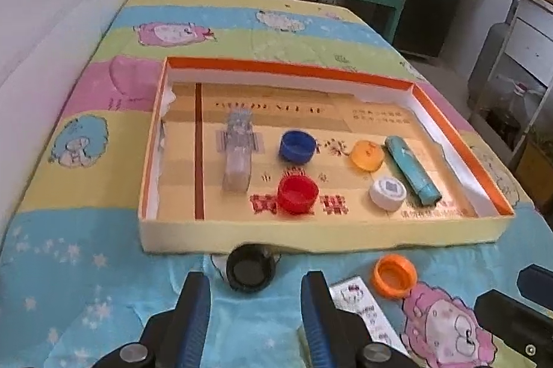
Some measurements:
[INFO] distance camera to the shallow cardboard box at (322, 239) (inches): 9.3
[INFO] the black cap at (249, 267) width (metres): 0.031
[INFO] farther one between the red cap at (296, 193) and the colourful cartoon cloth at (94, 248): red cap
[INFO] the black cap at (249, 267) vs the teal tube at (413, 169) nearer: black cap
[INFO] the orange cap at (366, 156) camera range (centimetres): 31.3
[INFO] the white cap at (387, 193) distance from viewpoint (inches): 11.2
